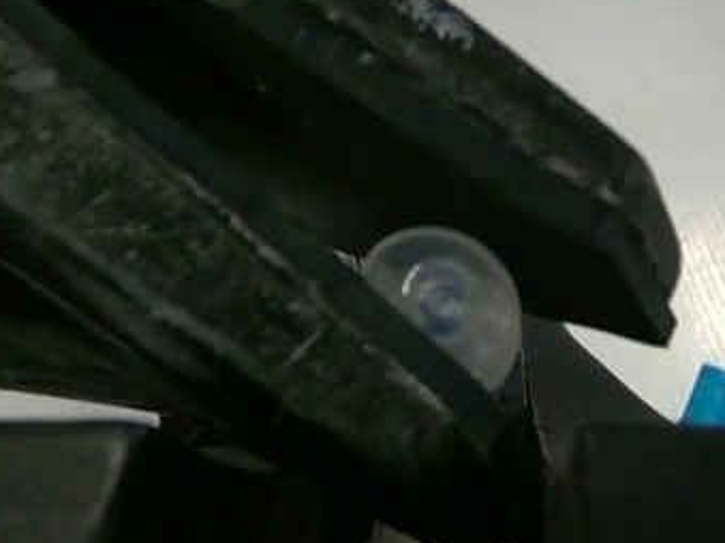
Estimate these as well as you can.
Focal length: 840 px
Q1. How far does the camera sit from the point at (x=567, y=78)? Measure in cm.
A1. 51.4cm

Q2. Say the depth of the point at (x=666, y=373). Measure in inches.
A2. 16.7in

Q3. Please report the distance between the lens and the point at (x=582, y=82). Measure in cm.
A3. 50.8cm

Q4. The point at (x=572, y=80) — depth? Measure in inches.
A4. 20.1in

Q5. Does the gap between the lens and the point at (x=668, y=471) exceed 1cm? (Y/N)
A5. Y

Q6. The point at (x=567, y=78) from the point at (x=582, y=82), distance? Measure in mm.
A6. 11mm

